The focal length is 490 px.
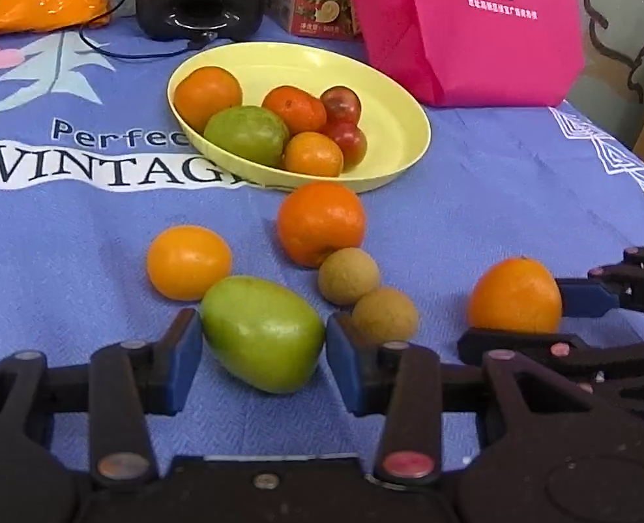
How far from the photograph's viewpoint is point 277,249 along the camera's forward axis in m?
0.232

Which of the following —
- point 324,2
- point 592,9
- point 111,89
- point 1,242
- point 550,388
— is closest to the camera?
point 550,388

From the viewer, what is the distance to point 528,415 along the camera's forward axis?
3.01 inches

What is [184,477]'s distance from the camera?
0.195 feet

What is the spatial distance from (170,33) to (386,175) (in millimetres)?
259

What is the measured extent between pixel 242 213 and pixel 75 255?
0.089 meters

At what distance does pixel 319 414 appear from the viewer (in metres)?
0.170

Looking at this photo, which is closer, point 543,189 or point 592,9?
point 543,189

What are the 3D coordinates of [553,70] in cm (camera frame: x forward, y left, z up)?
(47.8, -27.0, 20.6)

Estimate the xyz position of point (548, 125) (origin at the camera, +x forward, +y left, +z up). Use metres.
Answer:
(0.444, -0.234, 0.130)

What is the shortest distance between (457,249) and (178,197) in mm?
154

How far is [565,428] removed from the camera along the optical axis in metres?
0.070

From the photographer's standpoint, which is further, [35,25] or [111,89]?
[35,25]

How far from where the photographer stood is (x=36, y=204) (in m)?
0.207

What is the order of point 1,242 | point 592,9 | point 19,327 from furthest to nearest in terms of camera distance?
1. point 592,9
2. point 1,242
3. point 19,327

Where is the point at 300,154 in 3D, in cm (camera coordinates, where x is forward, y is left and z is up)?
(26.5, 1.2, 5.9)

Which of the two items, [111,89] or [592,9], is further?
[592,9]

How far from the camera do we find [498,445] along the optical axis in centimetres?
6.8

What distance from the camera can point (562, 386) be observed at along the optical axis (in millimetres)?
87

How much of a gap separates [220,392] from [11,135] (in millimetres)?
202

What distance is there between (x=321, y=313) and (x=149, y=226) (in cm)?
9.2

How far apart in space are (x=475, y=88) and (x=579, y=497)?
0.412 m

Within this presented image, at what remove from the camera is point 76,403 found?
0.297ft
